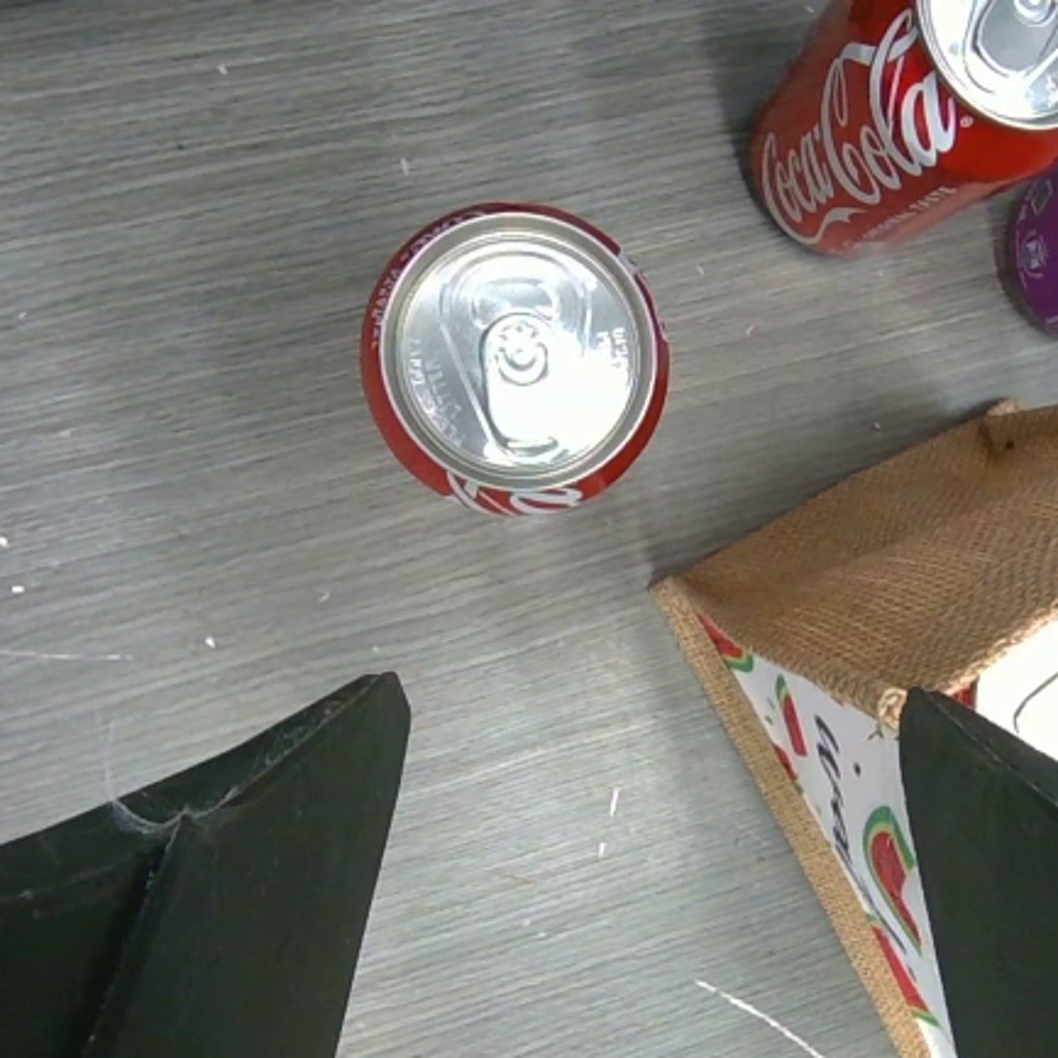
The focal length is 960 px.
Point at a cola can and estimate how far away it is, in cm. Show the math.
Pixel: (514, 353)
Edge pixels: (515, 206), (515, 514)
Size in the image = 514 - 206 = 308 px
Physical size ≈ 6.1 cm
Depth = focal length · physical size / size in the image = 960 · 6.1 / 308 = 19.0 cm
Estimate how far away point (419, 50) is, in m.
0.281
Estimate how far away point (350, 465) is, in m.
0.294
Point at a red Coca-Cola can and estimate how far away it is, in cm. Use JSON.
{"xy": [912, 108], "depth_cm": 20.6}
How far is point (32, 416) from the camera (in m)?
0.275
